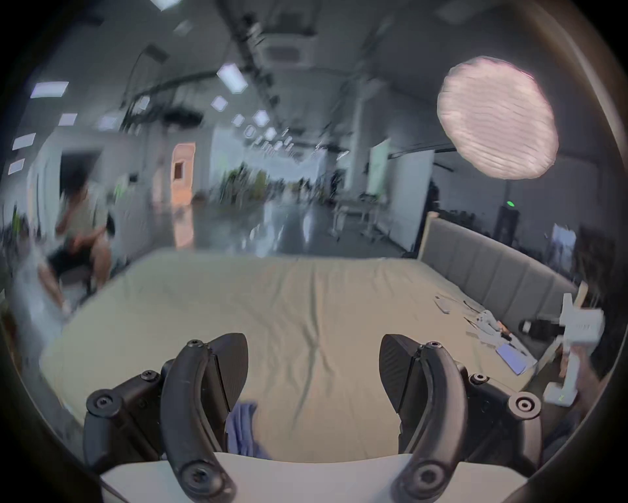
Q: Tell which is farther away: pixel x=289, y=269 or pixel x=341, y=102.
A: pixel x=341, y=102
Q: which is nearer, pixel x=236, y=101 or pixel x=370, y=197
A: pixel x=370, y=197
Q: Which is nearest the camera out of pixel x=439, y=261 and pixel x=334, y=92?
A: pixel x=439, y=261
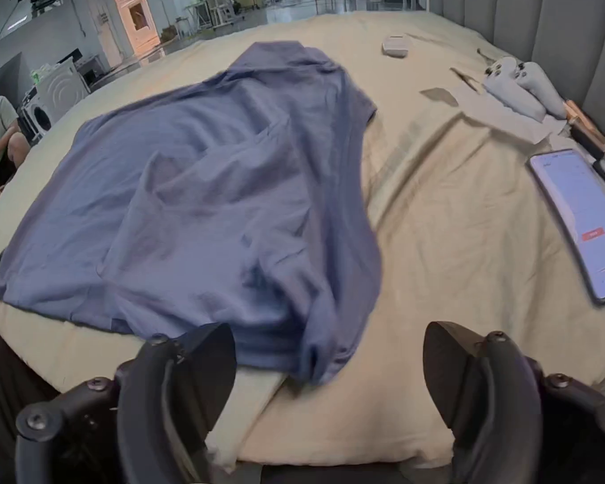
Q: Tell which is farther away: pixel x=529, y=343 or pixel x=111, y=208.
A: pixel x=111, y=208
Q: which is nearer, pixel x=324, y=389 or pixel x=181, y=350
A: pixel x=181, y=350
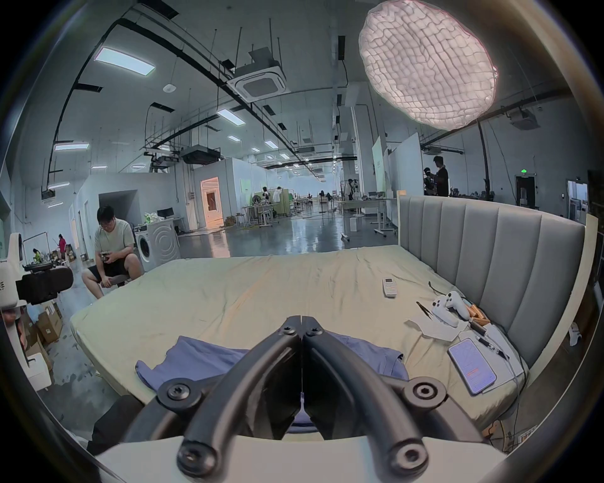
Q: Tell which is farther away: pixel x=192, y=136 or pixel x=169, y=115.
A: pixel x=192, y=136
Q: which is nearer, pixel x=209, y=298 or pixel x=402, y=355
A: pixel x=402, y=355
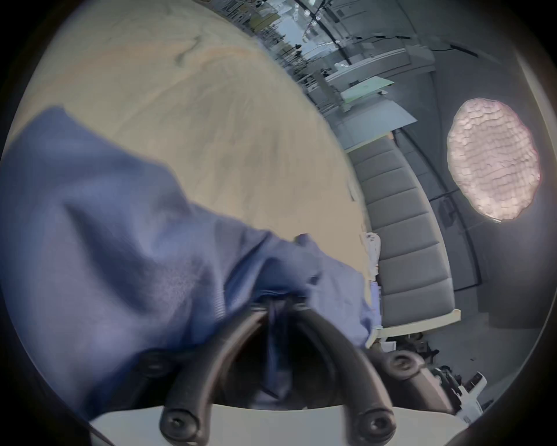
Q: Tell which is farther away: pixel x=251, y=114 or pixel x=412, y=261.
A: pixel x=412, y=261
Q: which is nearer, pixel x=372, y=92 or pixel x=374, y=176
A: pixel x=374, y=176
